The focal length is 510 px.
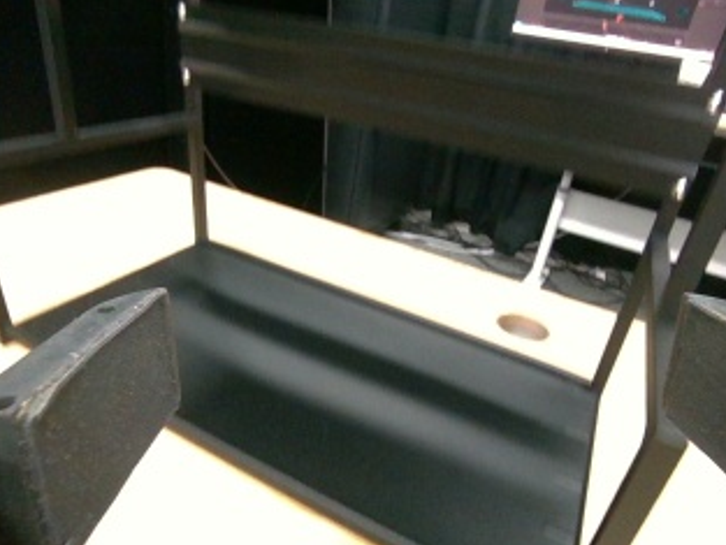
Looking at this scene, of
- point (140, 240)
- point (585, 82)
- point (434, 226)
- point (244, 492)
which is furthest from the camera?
point (434, 226)

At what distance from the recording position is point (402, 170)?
7.276ft

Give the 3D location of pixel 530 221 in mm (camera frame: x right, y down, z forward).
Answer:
(734, -224, 2200)

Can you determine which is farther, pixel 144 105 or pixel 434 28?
pixel 434 28

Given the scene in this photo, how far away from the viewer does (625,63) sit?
5.746ft

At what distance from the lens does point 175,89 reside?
4.964ft

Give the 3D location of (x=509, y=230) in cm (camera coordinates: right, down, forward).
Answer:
(65.5, -18.7, 224.7)

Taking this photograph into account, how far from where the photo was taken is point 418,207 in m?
2.51

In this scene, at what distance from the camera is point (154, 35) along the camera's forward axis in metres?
1.41

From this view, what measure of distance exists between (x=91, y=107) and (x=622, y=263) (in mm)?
2125

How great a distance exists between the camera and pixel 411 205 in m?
2.48

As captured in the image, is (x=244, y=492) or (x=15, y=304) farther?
(x=15, y=304)

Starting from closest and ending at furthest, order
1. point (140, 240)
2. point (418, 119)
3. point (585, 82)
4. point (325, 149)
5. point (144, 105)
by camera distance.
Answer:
point (585, 82)
point (418, 119)
point (140, 240)
point (144, 105)
point (325, 149)

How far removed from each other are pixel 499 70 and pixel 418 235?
210.7 centimetres

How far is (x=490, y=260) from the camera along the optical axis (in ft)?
7.31

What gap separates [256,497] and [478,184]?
2.25 metres

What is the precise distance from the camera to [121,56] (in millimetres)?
1352

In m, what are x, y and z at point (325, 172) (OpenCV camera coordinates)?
(-0.140, -0.380, 1.924)

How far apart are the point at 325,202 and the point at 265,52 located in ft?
5.33

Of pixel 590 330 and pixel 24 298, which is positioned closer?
pixel 24 298

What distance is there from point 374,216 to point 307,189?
0.34 m

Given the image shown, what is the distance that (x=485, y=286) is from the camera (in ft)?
1.32

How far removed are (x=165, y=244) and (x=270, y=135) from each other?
1.37m
